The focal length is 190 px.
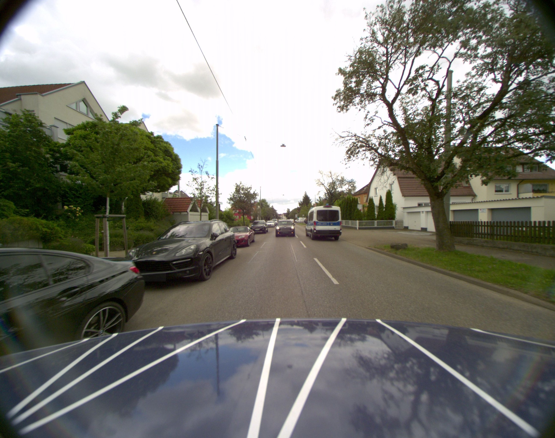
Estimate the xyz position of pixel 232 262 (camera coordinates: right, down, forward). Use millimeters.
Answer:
(-1881, 1672, 7938)

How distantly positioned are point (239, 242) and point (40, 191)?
34.3 feet

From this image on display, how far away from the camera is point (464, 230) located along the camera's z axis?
381 inches

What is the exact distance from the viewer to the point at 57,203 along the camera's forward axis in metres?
11.3

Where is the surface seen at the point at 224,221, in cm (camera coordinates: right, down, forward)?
(-1031, 14, 3691)

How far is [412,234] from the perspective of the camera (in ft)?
61.5

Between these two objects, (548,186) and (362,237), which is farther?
(548,186)

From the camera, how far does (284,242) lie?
44.4ft

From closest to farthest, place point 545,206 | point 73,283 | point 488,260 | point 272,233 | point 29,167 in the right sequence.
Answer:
point 73,283, point 488,260, point 29,167, point 545,206, point 272,233

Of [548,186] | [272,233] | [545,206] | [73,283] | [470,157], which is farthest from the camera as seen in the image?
[548,186]

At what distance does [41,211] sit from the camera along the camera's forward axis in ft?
34.4

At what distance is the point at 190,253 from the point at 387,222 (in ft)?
81.0

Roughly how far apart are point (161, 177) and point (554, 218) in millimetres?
24406

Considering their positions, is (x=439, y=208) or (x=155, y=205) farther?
(x=155, y=205)

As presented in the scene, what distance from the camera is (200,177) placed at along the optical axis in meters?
13.0

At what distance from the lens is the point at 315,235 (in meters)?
12.9

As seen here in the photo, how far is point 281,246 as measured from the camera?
11.9m

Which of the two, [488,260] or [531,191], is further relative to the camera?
[531,191]

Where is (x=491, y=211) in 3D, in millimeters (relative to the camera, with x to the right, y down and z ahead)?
(15495, -726, 14211)

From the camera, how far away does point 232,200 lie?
84.3 feet

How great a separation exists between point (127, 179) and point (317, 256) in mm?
7414

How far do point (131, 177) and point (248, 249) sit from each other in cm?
674

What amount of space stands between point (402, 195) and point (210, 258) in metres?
27.5
